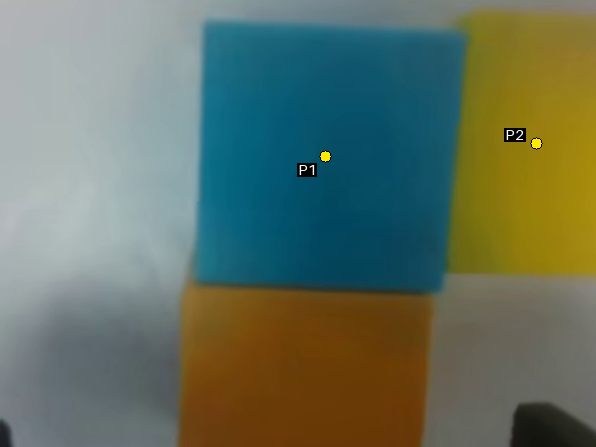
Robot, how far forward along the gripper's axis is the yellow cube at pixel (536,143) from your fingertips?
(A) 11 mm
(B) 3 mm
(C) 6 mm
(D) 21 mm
(D) 21 mm
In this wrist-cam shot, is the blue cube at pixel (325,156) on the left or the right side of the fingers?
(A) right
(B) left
(A) right
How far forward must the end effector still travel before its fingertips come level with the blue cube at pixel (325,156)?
10 mm
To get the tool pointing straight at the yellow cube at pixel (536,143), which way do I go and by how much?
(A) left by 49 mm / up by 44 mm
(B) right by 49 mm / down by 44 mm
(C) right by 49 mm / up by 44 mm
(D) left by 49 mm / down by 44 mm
(C) right by 49 mm / up by 44 mm
